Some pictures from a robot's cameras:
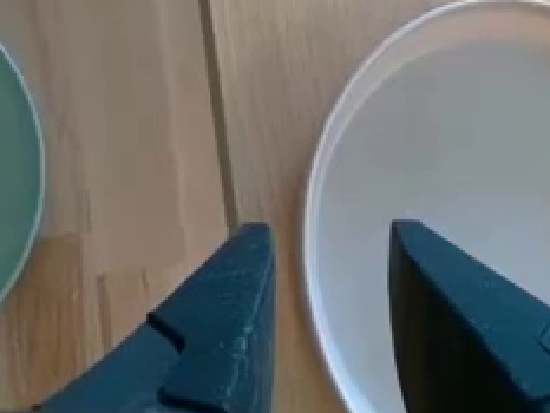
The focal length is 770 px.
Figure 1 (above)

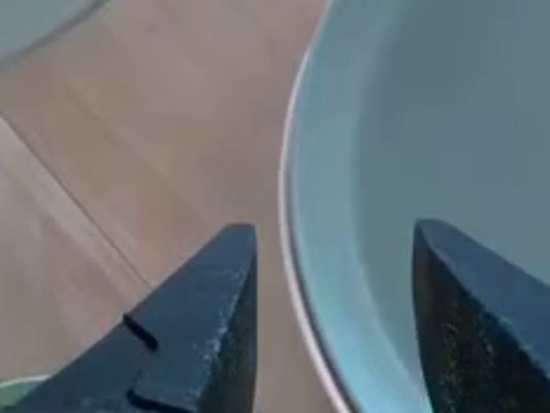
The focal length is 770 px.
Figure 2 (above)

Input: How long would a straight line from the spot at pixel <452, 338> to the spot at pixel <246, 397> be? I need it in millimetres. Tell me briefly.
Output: roughly 24mm
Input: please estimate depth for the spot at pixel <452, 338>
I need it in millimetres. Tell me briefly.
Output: That's 88mm.
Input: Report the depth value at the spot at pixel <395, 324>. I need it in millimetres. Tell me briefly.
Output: The spot at pixel <395, 324> sits about 181mm away.
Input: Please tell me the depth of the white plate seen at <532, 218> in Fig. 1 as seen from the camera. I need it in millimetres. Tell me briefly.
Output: It's roughly 303mm from the lens.
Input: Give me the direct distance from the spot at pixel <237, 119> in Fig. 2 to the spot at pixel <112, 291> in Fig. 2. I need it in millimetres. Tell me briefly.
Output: Close to 183mm.
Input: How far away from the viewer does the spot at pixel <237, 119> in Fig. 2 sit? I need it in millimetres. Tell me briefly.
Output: 224mm.
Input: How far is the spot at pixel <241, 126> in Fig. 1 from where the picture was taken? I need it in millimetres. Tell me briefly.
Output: 263mm from the camera.
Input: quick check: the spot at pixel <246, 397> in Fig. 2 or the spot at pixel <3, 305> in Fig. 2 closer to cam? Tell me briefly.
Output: The spot at pixel <246, 397> in Fig. 2 is in front.
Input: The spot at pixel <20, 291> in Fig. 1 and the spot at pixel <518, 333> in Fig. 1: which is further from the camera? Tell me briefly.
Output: The spot at pixel <20, 291> in Fig. 1, by depth.
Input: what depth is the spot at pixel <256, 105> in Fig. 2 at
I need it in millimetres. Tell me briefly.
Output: Around 223mm.
